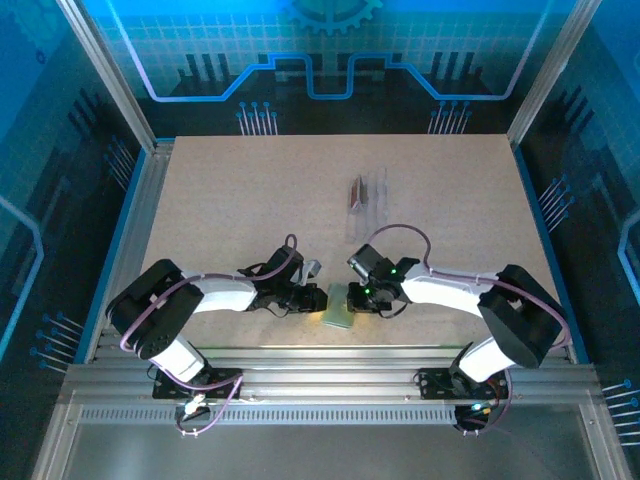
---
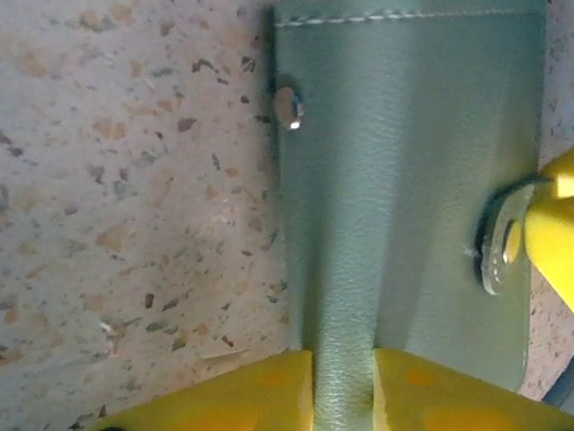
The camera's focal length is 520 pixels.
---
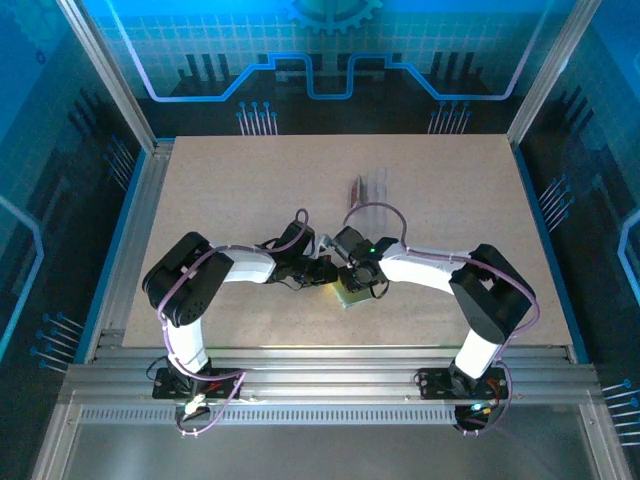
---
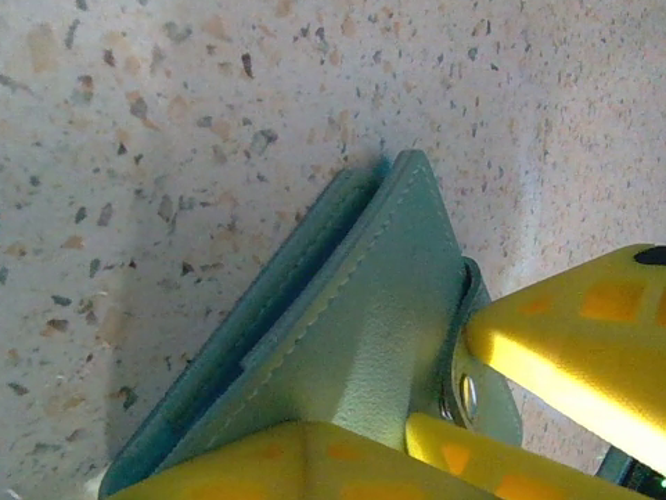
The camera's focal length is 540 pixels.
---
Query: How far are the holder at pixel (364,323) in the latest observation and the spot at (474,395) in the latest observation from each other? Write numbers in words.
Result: Five centimetres.
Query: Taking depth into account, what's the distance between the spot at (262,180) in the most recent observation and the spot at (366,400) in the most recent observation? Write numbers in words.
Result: Four centimetres.
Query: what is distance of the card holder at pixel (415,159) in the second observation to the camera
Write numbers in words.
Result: Nine centimetres.
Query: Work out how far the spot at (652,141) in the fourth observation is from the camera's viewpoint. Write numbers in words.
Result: Twenty-eight centimetres.
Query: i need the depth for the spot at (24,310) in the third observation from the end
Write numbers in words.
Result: Seven centimetres.
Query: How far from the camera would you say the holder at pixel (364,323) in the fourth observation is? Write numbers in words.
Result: Ten centimetres.
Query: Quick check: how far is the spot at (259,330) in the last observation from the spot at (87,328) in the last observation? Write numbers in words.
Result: Three centimetres.
